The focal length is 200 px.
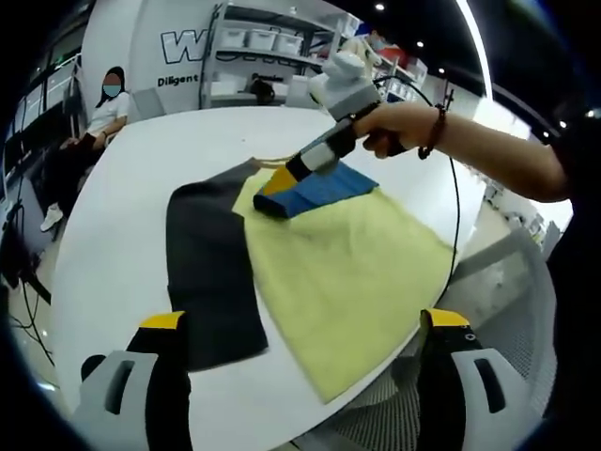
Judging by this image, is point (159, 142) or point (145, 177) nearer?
point (145, 177)

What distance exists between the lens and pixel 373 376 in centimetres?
15.1

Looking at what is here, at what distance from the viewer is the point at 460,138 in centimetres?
16.0

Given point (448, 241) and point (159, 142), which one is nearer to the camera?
point (448, 241)

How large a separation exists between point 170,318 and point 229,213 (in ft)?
0.642

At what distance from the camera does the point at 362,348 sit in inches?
6.84

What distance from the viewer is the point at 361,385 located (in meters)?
0.143

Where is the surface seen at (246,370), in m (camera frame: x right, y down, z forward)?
(-0.053, 0.131, 0.139)

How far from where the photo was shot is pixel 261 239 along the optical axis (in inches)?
9.99

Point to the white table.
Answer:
(122, 189)

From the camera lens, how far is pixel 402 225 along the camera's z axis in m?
0.356

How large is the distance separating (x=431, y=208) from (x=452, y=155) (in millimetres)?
312

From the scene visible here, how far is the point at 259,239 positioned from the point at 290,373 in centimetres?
16.6

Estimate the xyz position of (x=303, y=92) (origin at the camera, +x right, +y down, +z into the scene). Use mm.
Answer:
(-21, -1656, 2091)

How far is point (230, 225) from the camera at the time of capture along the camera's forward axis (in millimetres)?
250

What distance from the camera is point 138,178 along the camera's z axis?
0.997 ft

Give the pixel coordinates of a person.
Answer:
(108, 102)

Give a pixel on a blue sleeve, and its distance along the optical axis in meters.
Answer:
(324,189), 0.386 meters

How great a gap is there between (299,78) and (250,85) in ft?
2.251

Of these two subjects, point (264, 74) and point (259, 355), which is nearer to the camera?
point (259, 355)
